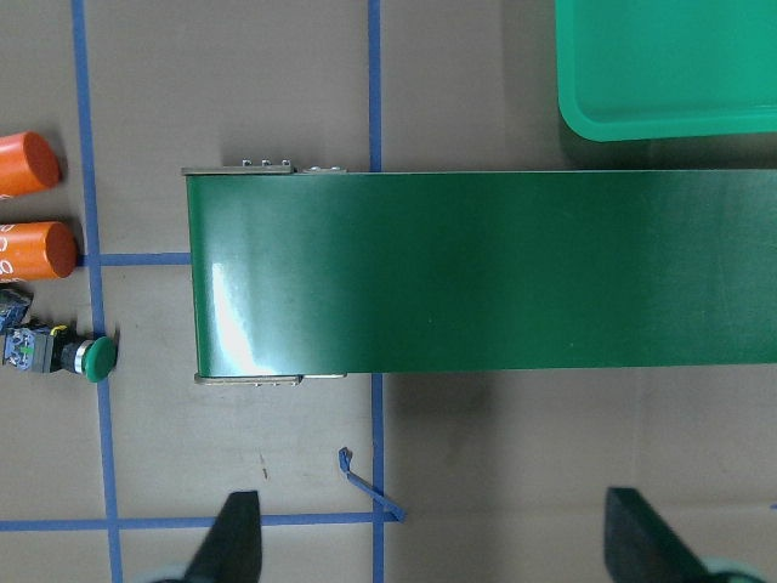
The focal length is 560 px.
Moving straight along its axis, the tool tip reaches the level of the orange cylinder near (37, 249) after 0.279 m.
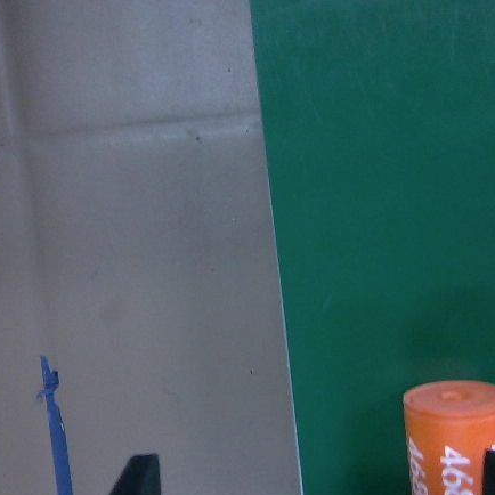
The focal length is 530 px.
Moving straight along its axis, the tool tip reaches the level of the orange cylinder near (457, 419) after 0.041 m.
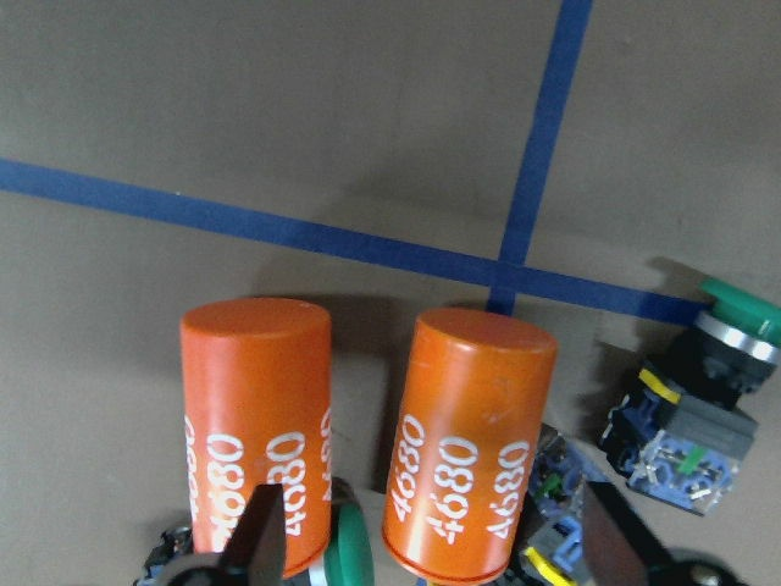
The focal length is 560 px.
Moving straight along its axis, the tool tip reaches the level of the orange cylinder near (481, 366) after 0.007 m.
